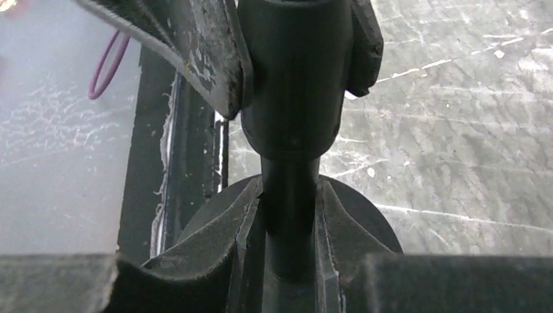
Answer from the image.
When you look at this picture and think about how far things are from the camera, which would you say is nearer, pixel (x=197, y=265) or pixel (x=102, y=92)? Tell me briefly.
It's pixel (x=197, y=265).
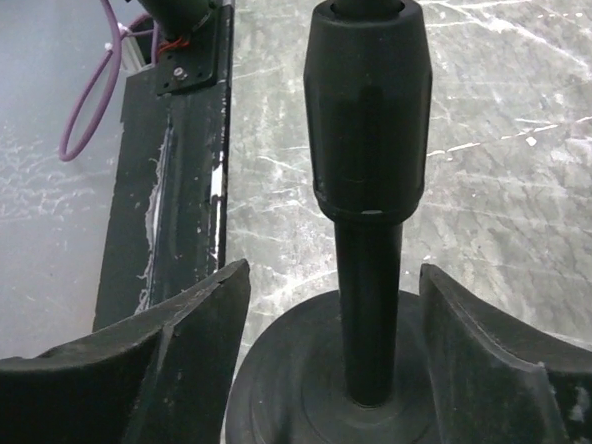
When you look at this picture and think about how far things are from the camera, which would you say is nearer, pixel (x=355, y=208) or pixel (x=578, y=58)? Tell me briefly.
It's pixel (x=355, y=208).
